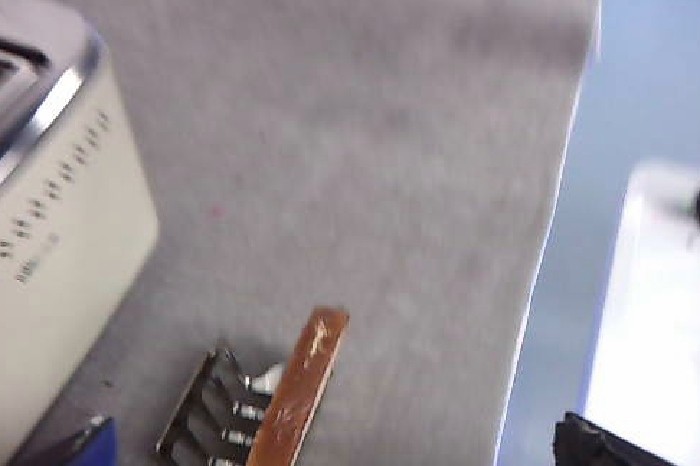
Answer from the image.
The along-axis distance from the fingertips to the toaster seen at (13, 219) works out to 19.6 cm.
To line up with the toaster seen at (13, 219), the gripper must shift left.
